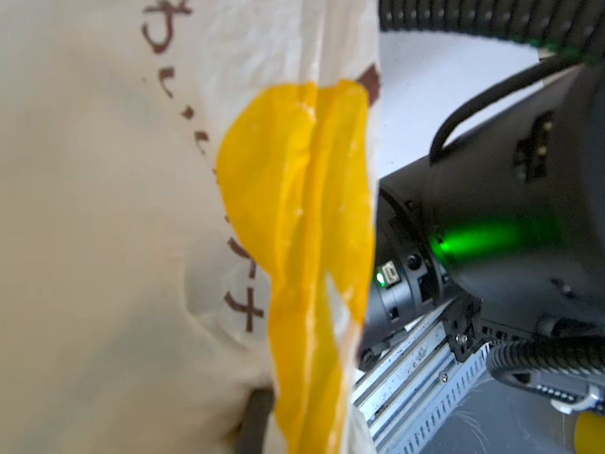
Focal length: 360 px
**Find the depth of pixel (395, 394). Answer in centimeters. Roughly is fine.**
42 cm

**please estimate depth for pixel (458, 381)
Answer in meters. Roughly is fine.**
0.48 m

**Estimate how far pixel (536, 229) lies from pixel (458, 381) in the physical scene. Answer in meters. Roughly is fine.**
0.45 m

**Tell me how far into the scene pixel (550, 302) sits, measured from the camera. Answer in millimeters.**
112 mm

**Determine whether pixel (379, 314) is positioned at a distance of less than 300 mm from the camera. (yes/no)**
yes

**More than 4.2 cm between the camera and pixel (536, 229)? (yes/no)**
yes

